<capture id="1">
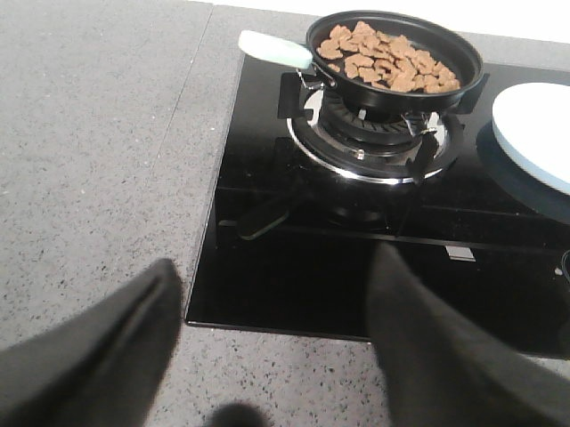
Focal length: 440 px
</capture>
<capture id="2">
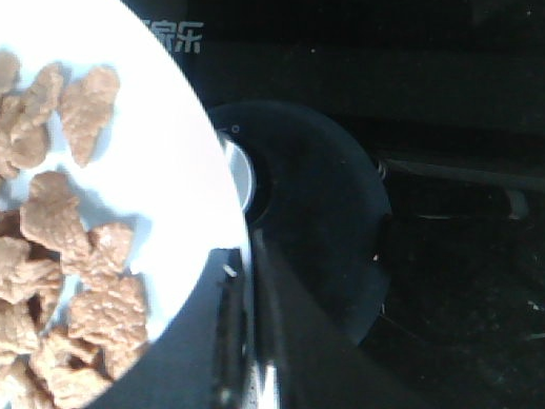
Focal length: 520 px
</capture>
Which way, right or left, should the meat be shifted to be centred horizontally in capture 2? Right.
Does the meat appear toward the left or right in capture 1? Right.
